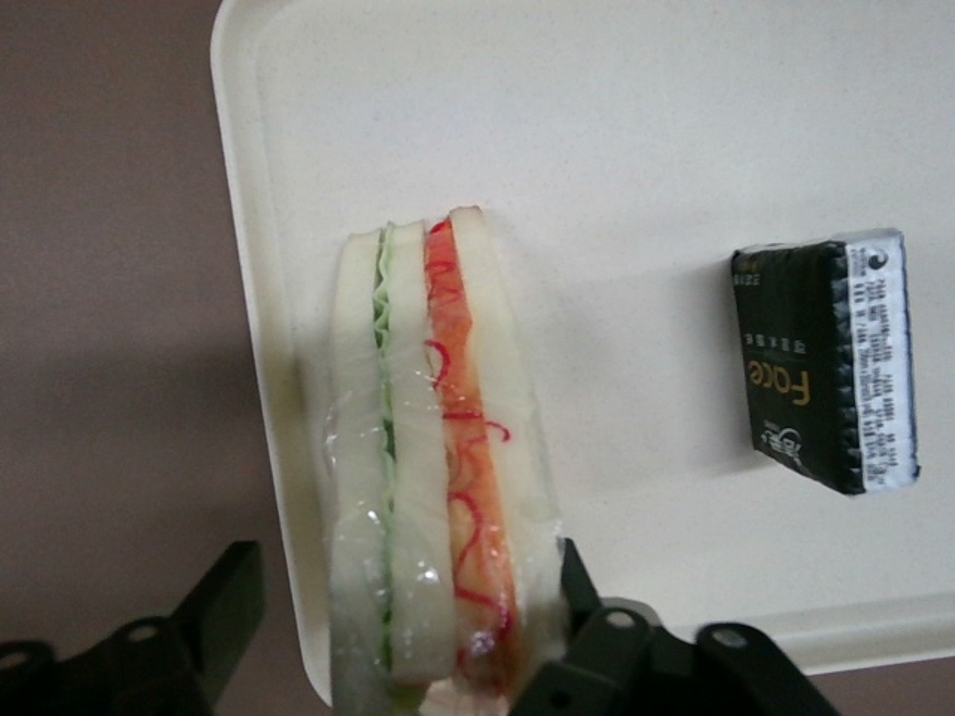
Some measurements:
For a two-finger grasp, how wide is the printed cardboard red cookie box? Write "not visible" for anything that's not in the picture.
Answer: not visible
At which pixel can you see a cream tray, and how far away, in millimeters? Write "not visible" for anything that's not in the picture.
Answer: [627, 179], 203mm
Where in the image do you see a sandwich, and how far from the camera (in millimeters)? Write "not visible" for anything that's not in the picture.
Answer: [434, 509], 125mm
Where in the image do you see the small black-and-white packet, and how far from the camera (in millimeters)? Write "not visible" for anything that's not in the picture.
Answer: [824, 363], 164mm
